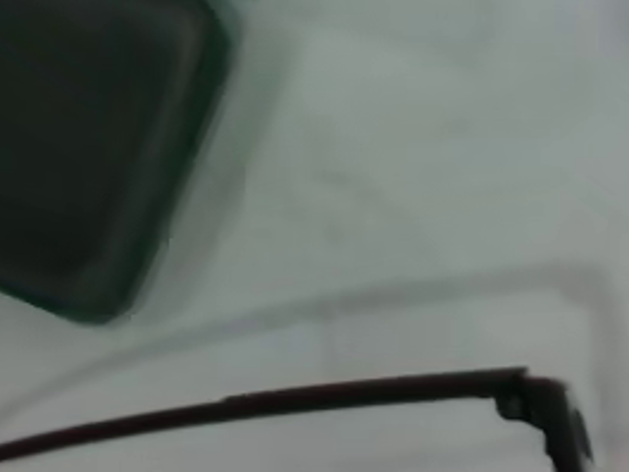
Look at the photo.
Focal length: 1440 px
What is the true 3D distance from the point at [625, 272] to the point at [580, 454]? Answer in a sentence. The 3D distance between the point at [625, 272] and the point at [580, 454] comes to 3.2cm.
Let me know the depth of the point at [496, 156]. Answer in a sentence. The photo places the point at [496, 156] at a depth of 26.2cm.
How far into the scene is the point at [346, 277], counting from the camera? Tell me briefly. The point at [346, 277] lies at roughly 26.5cm from the camera.
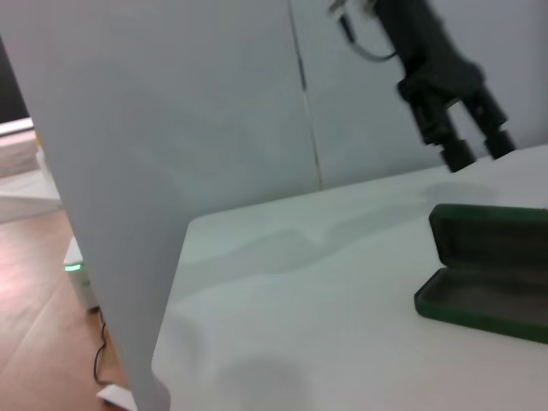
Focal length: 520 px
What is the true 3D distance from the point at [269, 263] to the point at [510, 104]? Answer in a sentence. The 3D distance between the point at [269, 263] and the point at [510, 104] comes to 47.9cm.
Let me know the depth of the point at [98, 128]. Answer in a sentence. The photo places the point at [98, 128] at a depth of 69.8cm.
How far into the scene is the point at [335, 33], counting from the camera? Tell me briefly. The point at [335, 33] lies at roughly 70.8cm from the camera.
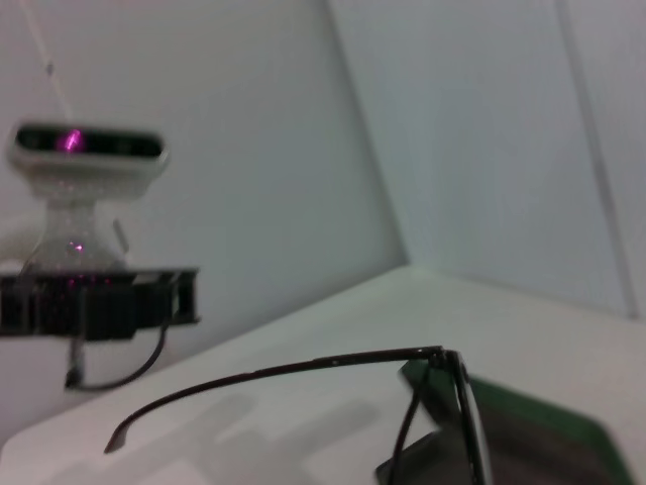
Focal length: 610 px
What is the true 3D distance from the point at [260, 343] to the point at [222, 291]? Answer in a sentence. The 3D distance between the point at [260, 343] and the point at [222, 291] comes to 8.9cm.
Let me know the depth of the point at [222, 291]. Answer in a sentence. The photo places the point at [222, 291] at a depth of 79.8cm.
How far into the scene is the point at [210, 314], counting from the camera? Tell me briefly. The point at [210, 314] lies at roughly 79.5cm from the camera.
